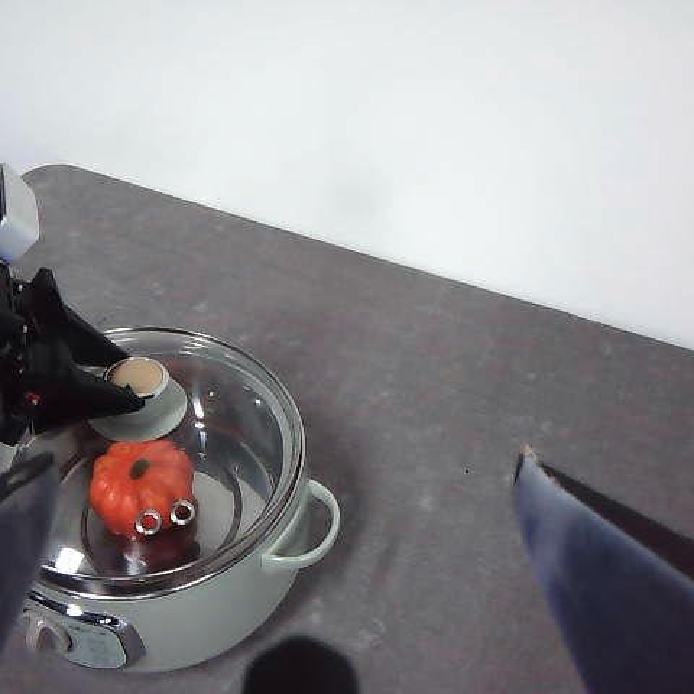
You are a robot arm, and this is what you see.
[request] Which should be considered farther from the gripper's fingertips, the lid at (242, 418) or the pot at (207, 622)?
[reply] The lid.
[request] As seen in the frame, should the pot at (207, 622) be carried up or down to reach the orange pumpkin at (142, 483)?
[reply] Up.
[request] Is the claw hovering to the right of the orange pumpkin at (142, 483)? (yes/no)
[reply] Yes.
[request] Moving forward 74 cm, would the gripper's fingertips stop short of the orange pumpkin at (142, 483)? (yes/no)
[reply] No.
